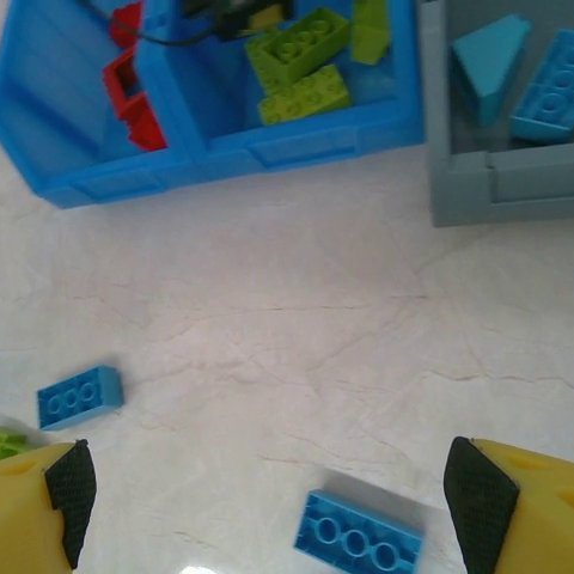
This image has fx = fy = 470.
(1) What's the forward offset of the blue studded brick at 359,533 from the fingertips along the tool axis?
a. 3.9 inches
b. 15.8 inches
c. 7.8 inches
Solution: a.
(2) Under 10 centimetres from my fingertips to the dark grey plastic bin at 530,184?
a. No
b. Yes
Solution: a.
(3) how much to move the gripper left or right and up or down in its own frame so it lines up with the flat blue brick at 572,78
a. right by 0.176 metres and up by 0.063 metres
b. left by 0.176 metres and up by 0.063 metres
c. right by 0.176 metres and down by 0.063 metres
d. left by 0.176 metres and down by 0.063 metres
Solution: a.
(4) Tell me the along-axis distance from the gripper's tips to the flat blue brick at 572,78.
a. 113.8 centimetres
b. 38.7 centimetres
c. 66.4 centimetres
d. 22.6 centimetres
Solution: d.
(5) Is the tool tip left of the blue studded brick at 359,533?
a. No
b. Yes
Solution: b.
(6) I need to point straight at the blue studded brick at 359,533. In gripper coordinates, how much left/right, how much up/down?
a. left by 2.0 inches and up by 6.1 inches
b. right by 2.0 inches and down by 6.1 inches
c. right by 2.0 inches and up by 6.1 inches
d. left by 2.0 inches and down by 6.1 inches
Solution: b.
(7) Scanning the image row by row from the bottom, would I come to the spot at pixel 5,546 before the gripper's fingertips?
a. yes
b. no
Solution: a.
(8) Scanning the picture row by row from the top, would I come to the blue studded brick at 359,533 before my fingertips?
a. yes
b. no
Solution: b.
